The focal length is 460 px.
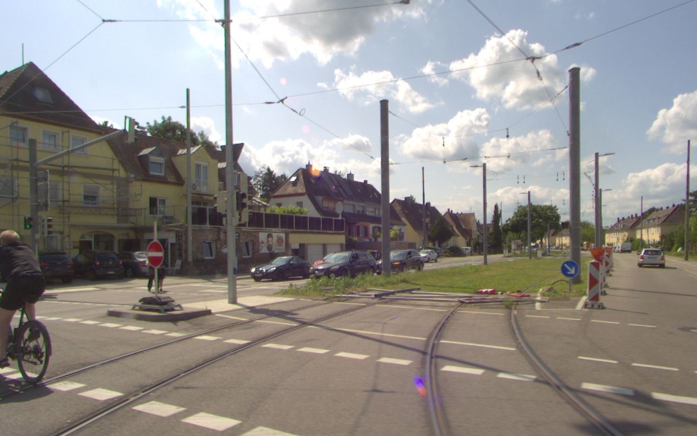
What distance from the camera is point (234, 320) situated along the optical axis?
33.0ft

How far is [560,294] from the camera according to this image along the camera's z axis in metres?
15.3

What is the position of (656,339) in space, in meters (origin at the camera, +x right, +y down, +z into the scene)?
(5.50, 2.07, 7.98)

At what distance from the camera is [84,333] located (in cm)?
852

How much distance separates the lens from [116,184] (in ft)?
103

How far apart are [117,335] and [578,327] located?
895cm

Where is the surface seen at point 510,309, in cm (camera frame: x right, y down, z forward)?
(432, 233, 1209)

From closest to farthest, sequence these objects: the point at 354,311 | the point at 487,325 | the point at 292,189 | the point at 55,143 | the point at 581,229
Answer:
1. the point at 487,325
2. the point at 354,311
3. the point at 581,229
4. the point at 55,143
5. the point at 292,189

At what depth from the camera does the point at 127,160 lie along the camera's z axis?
32988 mm

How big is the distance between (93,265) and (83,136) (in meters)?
9.71

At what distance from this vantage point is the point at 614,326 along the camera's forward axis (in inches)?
366

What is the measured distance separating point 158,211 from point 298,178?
23.3m

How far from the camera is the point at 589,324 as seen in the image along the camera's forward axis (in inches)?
375

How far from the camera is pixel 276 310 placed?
11892mm

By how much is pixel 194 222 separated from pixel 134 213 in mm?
4721

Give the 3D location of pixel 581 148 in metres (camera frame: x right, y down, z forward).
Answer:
(9.64, -2.77, 19.03)

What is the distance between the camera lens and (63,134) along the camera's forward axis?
28959 mm

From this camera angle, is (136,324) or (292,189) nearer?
(136,324)

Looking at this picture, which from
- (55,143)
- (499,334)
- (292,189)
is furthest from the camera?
(292,189)

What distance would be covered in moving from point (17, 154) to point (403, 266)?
22948mm

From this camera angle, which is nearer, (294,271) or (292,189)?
(294,271)

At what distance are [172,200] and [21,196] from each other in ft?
33.2

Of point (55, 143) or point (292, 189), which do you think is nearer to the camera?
point (55, 143)
